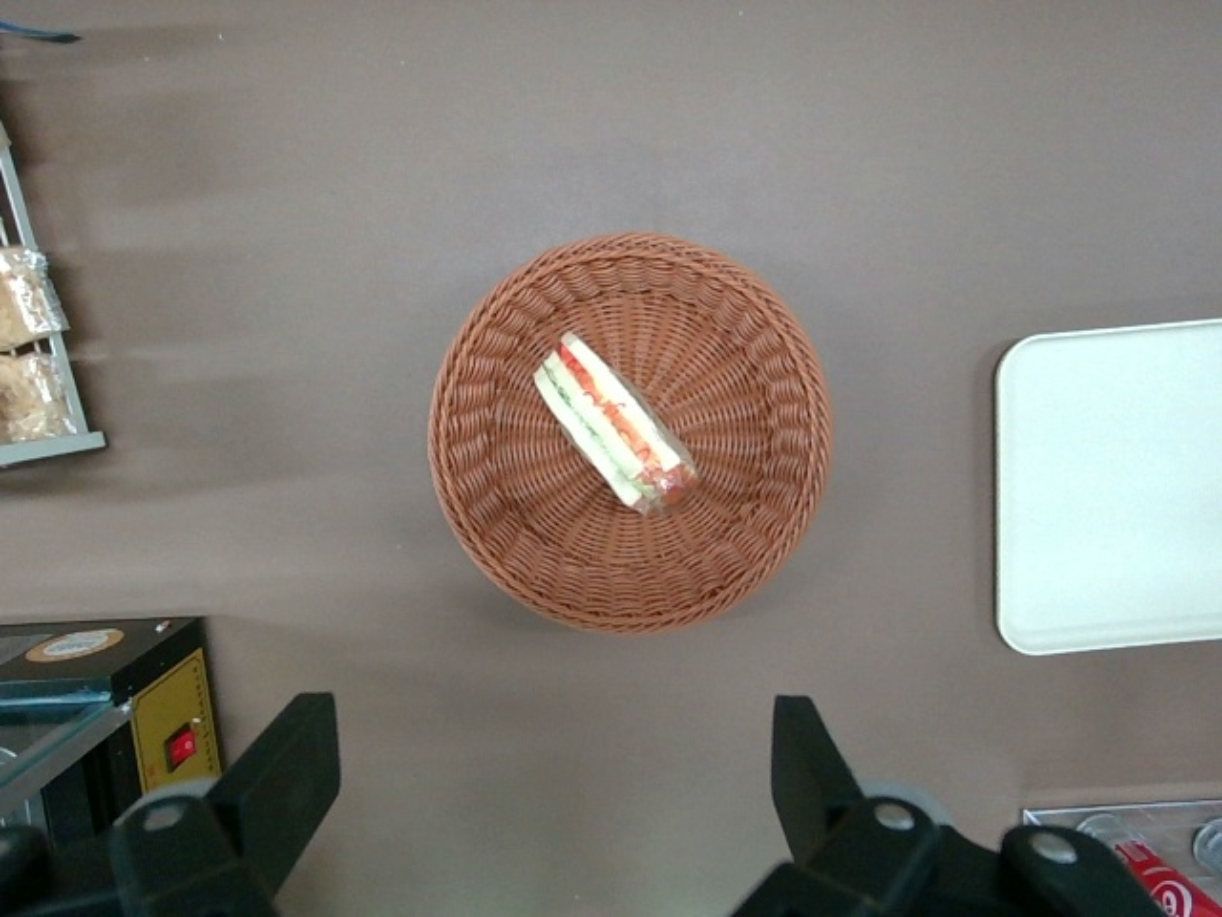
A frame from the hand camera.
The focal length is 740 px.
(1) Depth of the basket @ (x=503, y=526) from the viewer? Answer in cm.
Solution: Around 57.9 cm.
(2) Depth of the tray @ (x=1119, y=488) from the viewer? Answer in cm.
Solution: Around 60.1 cm.
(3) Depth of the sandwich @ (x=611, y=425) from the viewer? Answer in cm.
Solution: Around 48.9 cm.
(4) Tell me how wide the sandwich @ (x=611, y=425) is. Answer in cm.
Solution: Around 5.3 cm.
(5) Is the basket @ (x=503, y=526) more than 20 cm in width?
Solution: Yes.
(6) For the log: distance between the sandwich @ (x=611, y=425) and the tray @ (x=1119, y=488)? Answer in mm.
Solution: Around 431 mm.
